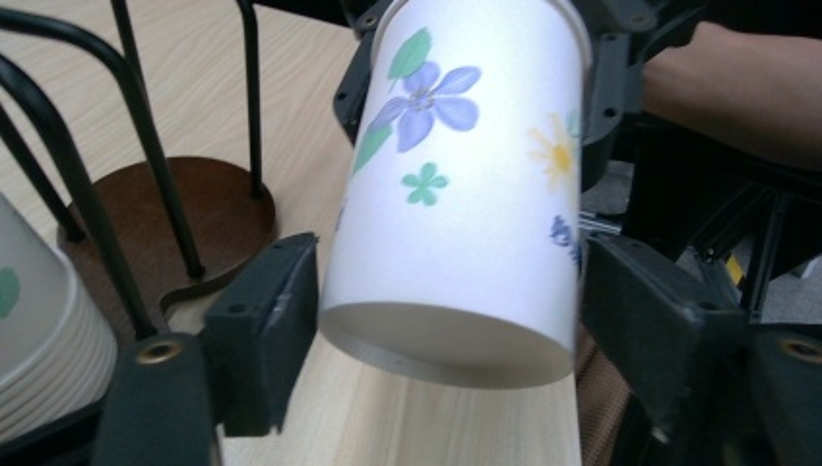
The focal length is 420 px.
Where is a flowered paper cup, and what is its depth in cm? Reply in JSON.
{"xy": [448, 303], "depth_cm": 7.2}
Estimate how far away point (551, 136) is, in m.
0.09
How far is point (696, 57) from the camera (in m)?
0.25
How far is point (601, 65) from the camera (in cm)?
11.5
